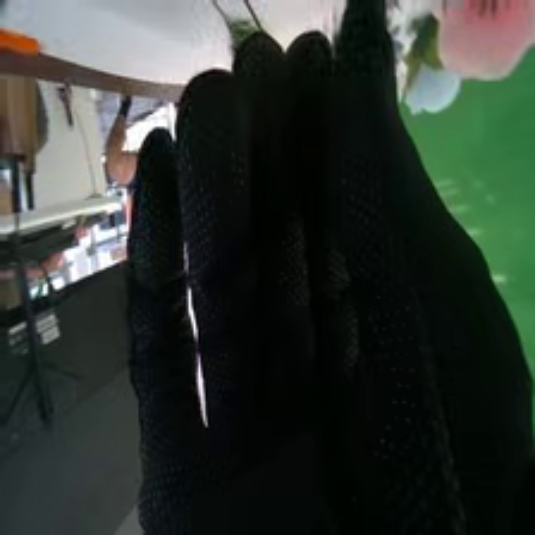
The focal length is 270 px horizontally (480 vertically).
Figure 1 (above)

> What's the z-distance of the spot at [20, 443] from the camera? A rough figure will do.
60 centimeters.
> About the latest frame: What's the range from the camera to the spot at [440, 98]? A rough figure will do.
20 centimeters.
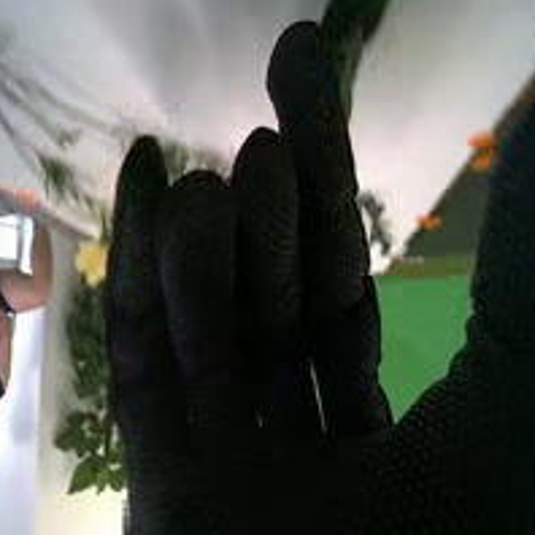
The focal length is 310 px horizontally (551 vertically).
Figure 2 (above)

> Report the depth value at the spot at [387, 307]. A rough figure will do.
54 centimeters.
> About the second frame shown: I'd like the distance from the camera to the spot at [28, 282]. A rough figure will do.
206 centimeters.
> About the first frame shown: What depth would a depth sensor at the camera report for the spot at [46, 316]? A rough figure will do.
64 centimeters.
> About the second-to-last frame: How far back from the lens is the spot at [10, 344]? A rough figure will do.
60 centimeters.
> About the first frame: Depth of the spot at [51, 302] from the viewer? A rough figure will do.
64 centimeters.
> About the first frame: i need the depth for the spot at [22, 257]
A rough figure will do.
57 centimeters.
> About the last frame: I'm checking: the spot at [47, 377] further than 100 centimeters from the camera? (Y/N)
Y.
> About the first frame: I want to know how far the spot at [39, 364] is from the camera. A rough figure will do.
62 centimeters.
